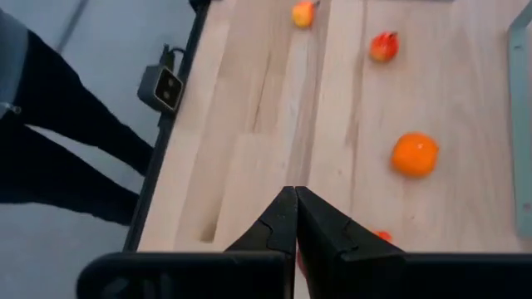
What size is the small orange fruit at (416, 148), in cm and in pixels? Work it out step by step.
True span ~ 4.1 cm
Edges: (409, 175), (420, 133)
Apparent span = sqrt((420 - 409)**2 + (175 - 133)**2) = 43 px
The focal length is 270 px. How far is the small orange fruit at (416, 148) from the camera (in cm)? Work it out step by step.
Distance = focal length * true span / apparent span = 270 * 4.1 / 43 = 25.7 cm
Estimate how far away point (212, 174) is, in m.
0.32
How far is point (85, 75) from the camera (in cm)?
171.3
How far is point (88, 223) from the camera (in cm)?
124.0
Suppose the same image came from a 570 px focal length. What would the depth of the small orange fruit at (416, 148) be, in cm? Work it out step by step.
Distance = focal length * true span / apparent span = 570 * 4.1 / 43 = 54.3 cm
